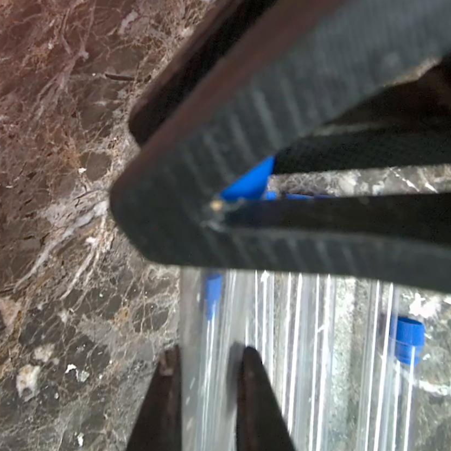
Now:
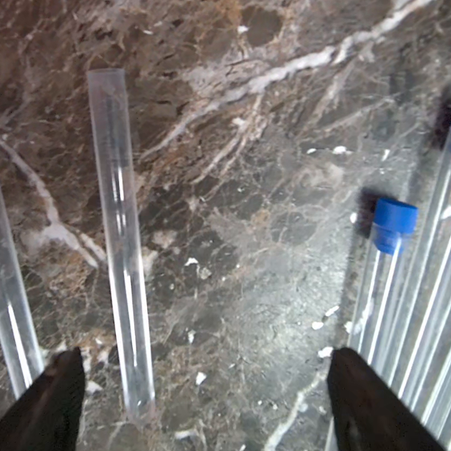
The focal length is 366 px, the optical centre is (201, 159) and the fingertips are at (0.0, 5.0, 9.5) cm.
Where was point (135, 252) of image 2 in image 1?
[20, 371]
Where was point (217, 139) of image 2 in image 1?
[76, 258]
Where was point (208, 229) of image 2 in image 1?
[80, 335]
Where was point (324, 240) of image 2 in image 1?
[177, 321]
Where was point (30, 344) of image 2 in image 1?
out of view
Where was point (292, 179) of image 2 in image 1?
[141, 276]
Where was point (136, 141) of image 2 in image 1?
[10, 274]
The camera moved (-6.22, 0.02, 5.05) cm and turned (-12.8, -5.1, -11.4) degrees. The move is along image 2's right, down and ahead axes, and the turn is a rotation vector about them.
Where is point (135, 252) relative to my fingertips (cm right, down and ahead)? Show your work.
Match in image 1: (20, 371)
Lens distortion: small
Without the rotation = (20, 371) rotated by (12.8, 5.1, 11.4) degrees = (46, 237)
Disparity in x = 46 - 135 = -89 px
Pixels from centre = 46 - 201 = -155 px
Depth = (focal length × move right - pixels from centre × move ahead) / disparity = (366 × (-6.22) - (-155) × 5.05) / (-89) = (-2276.52 - (-782.75)) / (-89) = -1493.77 / (-89) = 16.8 cm
Right of the camera ≈ -3.0 cm
Down from the camera ≈ 4.0 cm
Offset = (right, down, depth) - fingertips = (-3.0, 4.0, 16.8) - (0.0, 5.0, 9.5) = (-3.0, -1.0, 7.3) cm
Between the fingers? no
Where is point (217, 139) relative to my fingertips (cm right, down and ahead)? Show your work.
Match in image 1: (76, 258)
Lens distortion: small
Without the rotation = (76, 258) rotated by (12.8, 5.1, 11.4) degrees = (106, 151)
Disparity in x = 106 - 217 = -111 px
Pixels from centre = 106 - 201 = -95 px
Depth = (focal length × move right - pixels from centre × move ahead) / disparity = (366 × (-6.22) - (-95) × 5.05) / (-111) = (-2276.52 - (-479.75)) / (-111) = -1796.77 / (-111) = 16.2 cm
Right of the camera = (x - centre x) × depth / focal length = (217 - 201) × 16.2 / 366 = 0.7 cm
Down from the camera = (y - centre y) × depth / focal length = (139 - 159) × 16.2 / 366 = -0.9 cm
Offset = (right, down, depth) - fingertips = (0.7, -0.9, 16.2) - (0.0, 5.0, 9.5) = (0.7, -5.9, 6.7) cm
Between the fingers? no
